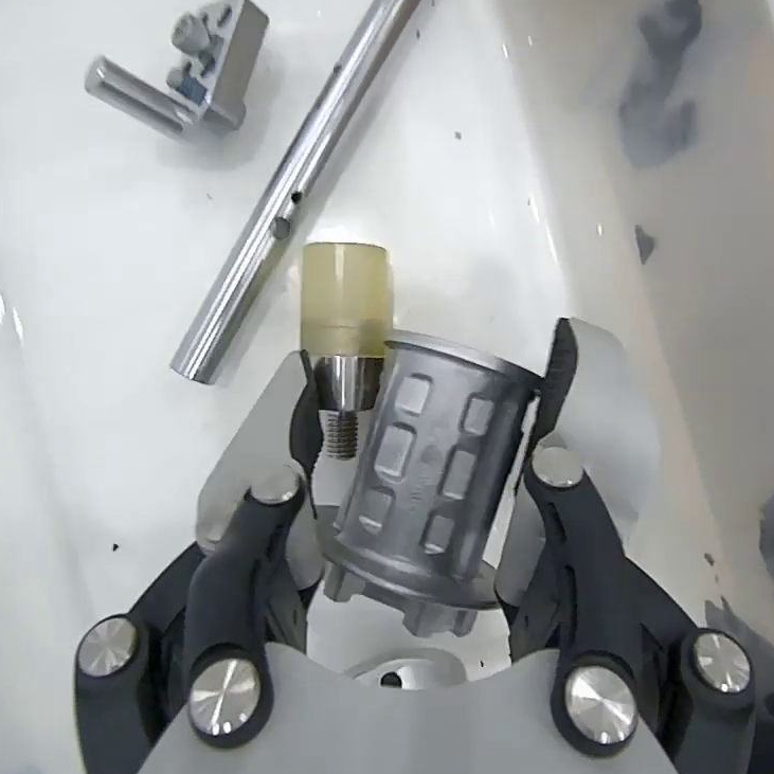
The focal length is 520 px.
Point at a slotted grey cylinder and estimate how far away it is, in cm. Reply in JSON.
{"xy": [444, 437], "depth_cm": 10.8}
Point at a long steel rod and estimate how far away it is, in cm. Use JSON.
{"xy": [265, 236], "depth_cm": 15.7}
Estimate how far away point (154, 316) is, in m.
0.158
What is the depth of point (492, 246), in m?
0.161
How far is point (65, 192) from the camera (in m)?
0.156
